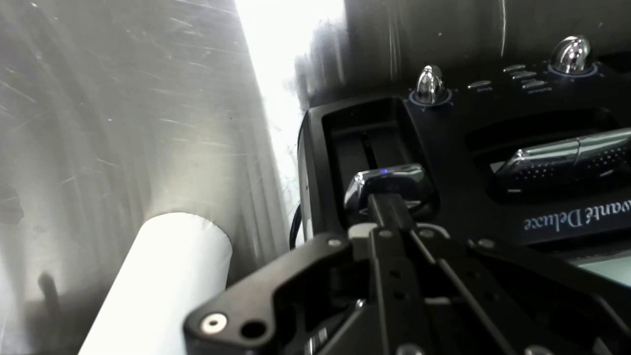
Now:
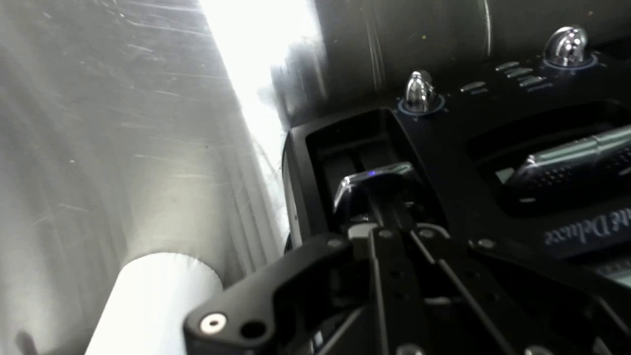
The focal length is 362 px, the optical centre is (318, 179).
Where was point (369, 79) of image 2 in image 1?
[386, 69]
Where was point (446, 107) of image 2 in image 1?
[452, 101]
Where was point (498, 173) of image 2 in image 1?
[491, 165]
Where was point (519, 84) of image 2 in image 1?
[522, 85]
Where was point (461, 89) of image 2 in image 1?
[469, 86]
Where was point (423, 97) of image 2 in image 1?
[431, 90]
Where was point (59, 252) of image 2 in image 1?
[90, 202]
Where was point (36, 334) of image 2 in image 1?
[57, 277]
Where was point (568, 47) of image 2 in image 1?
[571, 55]
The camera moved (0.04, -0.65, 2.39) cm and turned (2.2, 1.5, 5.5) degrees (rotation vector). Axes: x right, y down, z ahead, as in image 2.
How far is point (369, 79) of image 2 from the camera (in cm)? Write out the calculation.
Same point in image 1: (386, 69)
Lens distortion: small
Corrected for the turn = (386, 69) rotated by (-2.2, -1.5, -5.5) degrees = (366, 79)
Disparity in x = 366 − 369 = -3 px, too small to triangulate
Estimated depth ≈ 25.0 cm
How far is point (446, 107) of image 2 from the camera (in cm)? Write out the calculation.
Same point in image 1: (452, 101)
Lens distortion: small
Corrected for the turn = (452, 101) rotated by (-2.2, -1.5, -5.5) degrees = (433, 104)
Disparity in x = 433 − 446 = -13 px
Pixels from centre = 433 − 318 = 115 px
Depth = (focal length × move right − pixels from centre × move ahead) / disparity = (362 × 0.04 − 115 × 2.39) / (-13) = (14.48 − 274.85) / (-13) = -260.37 / (-13) = 20.0 cm
